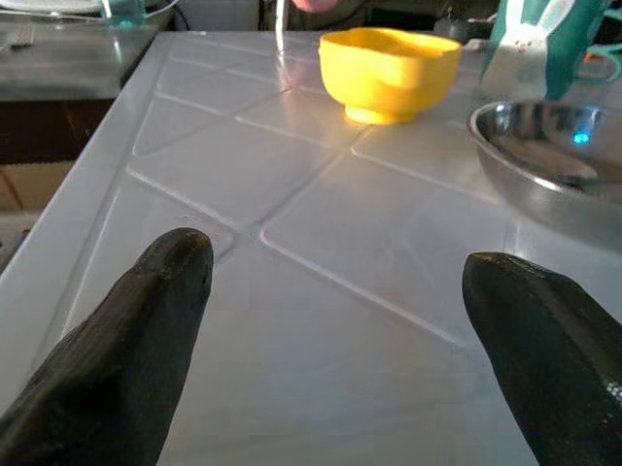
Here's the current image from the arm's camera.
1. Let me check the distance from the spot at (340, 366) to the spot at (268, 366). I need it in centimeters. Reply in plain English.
The vector from the spot at (340, 366) to the spot at (268, 366) has a length of 2.3cm.
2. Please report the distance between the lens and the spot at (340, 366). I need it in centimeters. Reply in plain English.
Looking through the camera, the spot at (340, 366) is about 12.5cm away.
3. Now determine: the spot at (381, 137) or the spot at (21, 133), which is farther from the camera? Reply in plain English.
When the spot at (381, 137) and the spot at (21, 133) are compared by camera distance, the farther is the spot at (21, 133).
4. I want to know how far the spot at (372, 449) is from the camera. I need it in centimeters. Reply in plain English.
Seen from the camera, the spot at (372, 449) lies at a depth of 10.4cm.
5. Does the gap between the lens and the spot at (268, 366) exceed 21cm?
no
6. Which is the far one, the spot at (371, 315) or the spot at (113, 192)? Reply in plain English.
In terms of distance to the camera, between the spot at (371, 315) and the spot at (113, 192) the larger belongs to the spot at (113, 192).
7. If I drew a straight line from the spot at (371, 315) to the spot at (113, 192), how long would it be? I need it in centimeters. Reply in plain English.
As the crow flies, the spot at (371, 315) to the spot at (113, 192) is 15.3cm.
